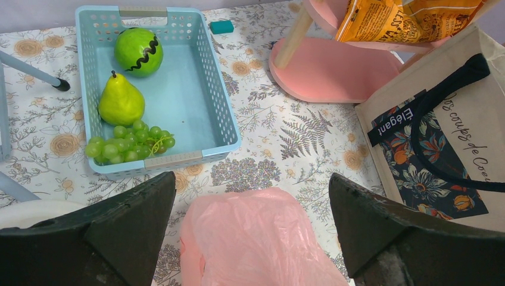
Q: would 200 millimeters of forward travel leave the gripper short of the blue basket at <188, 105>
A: yes
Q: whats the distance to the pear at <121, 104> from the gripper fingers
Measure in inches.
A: Something like 12.5 inches.
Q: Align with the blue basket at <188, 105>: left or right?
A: Left, that's it.
